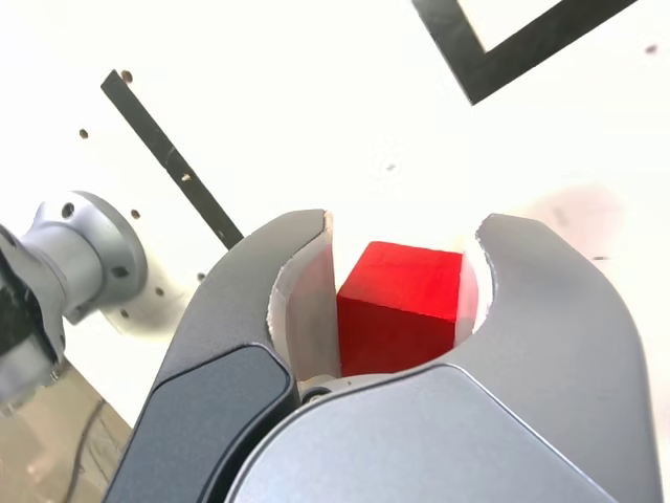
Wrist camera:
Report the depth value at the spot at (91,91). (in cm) 27.9
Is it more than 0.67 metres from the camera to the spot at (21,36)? no
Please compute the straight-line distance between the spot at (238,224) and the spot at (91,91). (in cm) 13.6
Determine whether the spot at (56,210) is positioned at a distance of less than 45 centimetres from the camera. yes
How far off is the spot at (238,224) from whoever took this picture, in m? 0.288
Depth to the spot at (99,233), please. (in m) 0.314
